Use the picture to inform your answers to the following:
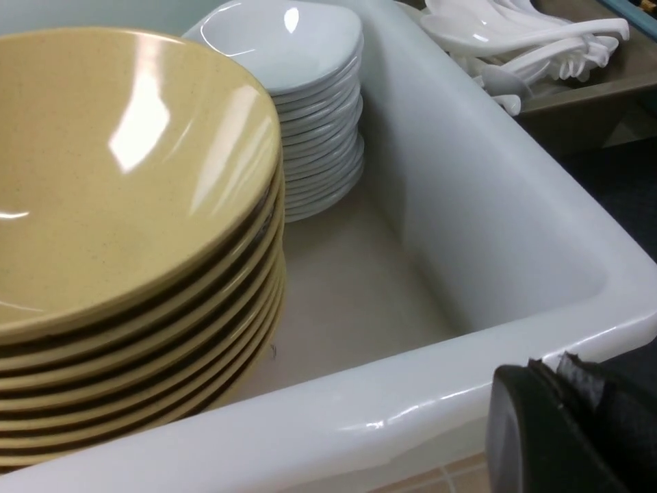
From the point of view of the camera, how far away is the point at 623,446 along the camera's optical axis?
9.2 cm

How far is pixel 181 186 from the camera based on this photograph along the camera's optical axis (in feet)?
1.141

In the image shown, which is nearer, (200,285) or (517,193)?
(200,285)

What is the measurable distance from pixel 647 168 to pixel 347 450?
0.437 meters

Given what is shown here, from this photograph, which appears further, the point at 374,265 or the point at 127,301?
the point at 374,265

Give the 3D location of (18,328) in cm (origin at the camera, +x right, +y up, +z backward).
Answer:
(-10.3, -2.7, -20.3)

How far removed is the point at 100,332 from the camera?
223mm

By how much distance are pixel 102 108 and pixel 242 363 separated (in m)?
0.172

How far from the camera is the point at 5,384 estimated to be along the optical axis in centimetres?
22.1

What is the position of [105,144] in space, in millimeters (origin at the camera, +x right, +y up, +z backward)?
(-130, 60, -359)

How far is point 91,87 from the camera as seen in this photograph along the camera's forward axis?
1.161ft

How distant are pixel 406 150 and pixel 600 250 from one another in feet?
0.616

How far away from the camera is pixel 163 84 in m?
0.352

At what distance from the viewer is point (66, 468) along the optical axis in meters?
0.212

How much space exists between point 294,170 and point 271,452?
252mm

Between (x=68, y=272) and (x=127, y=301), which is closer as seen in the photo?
(x=127, y=301)

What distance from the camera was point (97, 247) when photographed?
34.1 cm

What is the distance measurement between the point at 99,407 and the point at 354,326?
21.0 cm

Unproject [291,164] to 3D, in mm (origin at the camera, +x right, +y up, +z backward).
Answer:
(-25, 57, -428)

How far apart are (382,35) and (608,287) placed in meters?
0.254

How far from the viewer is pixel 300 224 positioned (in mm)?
501

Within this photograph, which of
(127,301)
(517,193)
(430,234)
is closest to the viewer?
(127,301)

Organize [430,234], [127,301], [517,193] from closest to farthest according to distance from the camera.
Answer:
[127,301], [517,193], [430,234]
